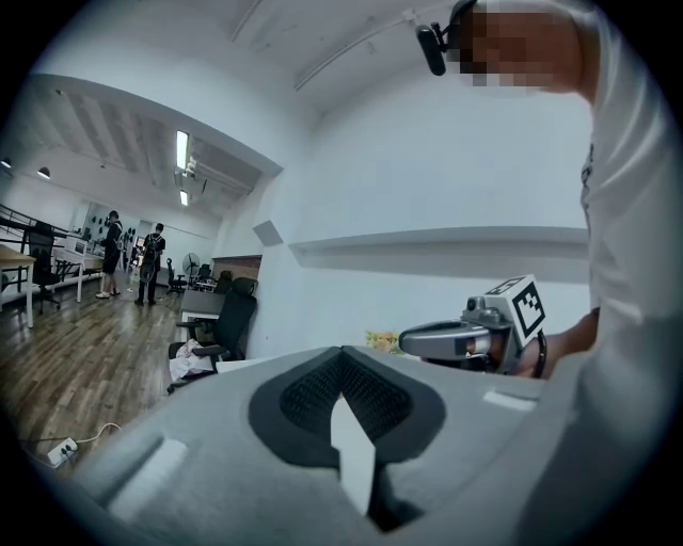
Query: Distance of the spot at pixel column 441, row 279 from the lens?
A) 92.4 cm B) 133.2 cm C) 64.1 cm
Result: C
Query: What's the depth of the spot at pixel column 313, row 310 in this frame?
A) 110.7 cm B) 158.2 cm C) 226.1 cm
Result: A
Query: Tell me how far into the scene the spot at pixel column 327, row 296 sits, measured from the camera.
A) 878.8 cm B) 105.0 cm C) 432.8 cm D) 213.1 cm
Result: B
